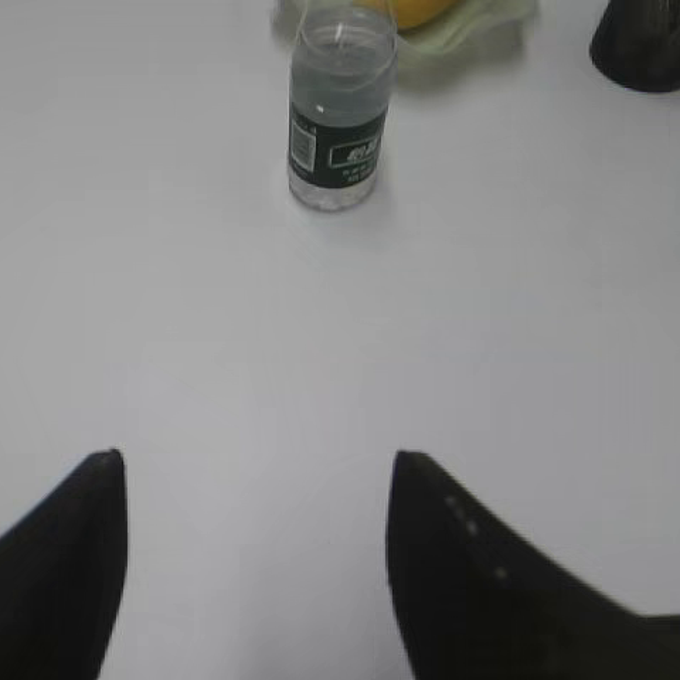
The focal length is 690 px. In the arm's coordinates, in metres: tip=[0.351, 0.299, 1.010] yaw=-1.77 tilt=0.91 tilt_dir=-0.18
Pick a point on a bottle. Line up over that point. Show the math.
Bottle: pixel (344, 53)
Where the gripper would land: (259, 660)
Error right in the image ≈ 0.048 m
Error up in the image ≈ 0.276 m
Image right, in the arm's axes = (cos(yaw), sin(yaw)) = (cos(-1.77), sin(-1.77)) = (-0.198, -0.980)
Image up, in the arm's axes = (-sin(yaw), cos(yaw)) = (0.980, -0.198)
Move = error right × image right + error up × image up = 0.048 × (-0.198, -0.980) + 0.276 × (0.980, -0.198) = (0.261, -0.102) m
Target = tip + move = (0.351, 0.299) + (0.261, -0.102) = (0.612, 0.197) m
Length of the move = √(0.261² + (-0.102)²) = 0.280 m
Lined up to begin with (within 0.02 m)? 0.280 ≥ 0.02, so no
